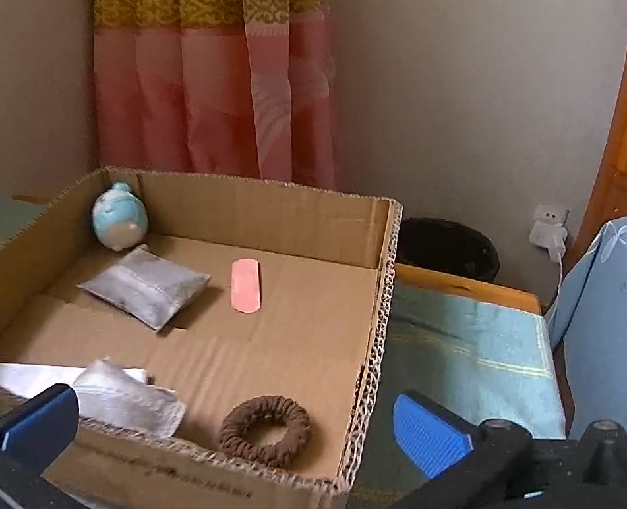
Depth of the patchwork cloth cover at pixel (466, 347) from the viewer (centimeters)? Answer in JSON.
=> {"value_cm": 35}
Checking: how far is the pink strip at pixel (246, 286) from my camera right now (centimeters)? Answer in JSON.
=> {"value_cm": 36}
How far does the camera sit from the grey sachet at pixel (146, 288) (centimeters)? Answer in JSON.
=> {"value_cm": 32}
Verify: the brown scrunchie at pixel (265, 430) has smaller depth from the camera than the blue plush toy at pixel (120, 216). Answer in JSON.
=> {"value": true}
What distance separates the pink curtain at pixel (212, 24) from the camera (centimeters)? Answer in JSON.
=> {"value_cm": 61}
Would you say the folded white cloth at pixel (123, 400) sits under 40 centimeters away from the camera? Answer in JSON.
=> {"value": true}
